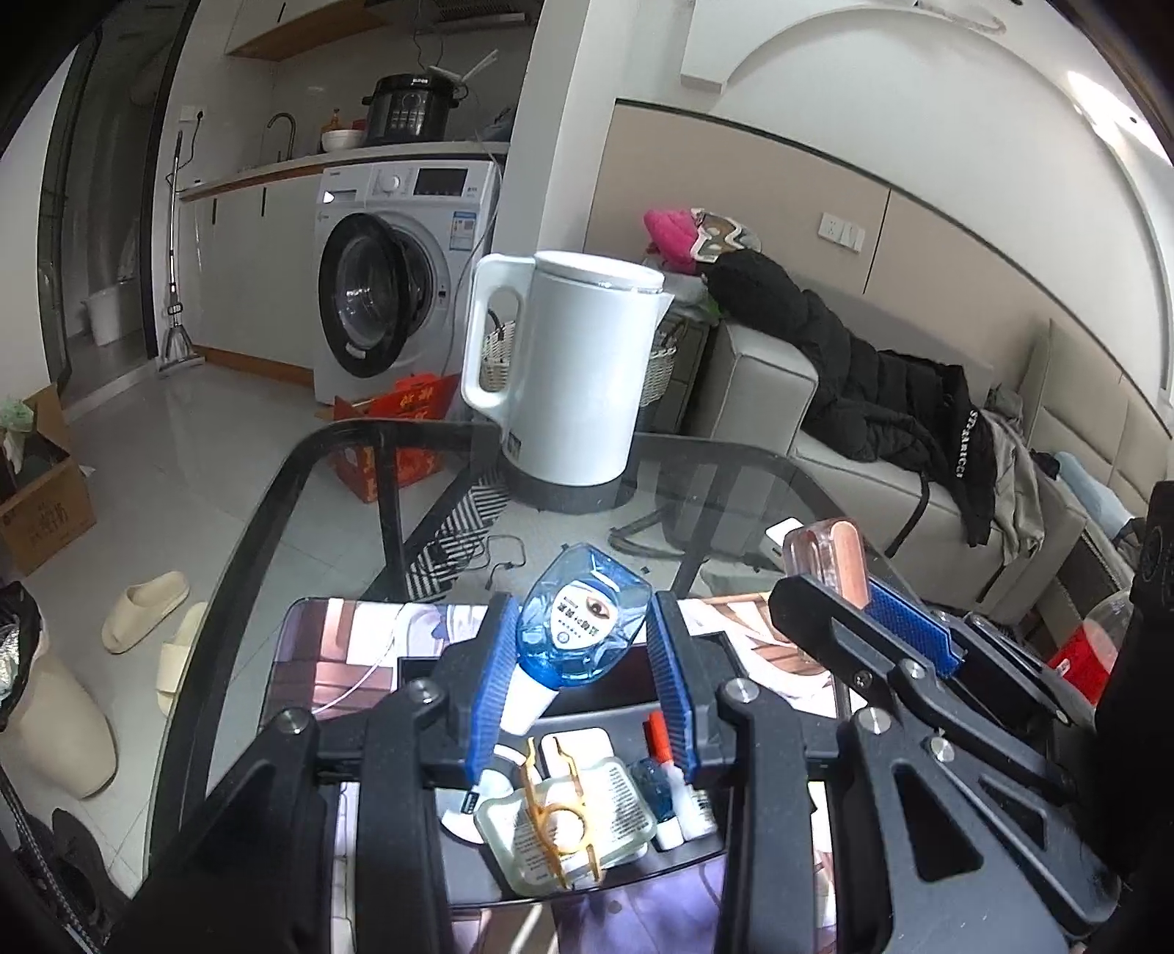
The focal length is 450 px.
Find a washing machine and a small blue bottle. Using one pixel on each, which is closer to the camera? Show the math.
Washing machine: at (397, 213), depth ≈ 97.5 cm
Small blue bottle: at (585, 610), depth ≈ 10.8 cm
Compare the depths: 10.8 < 97.5
Answer: small blue bottle
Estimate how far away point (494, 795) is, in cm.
17.3
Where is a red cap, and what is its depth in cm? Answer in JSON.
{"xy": [654, 737], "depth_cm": 23.2}
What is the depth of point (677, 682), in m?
0.080
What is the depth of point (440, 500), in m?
0.408
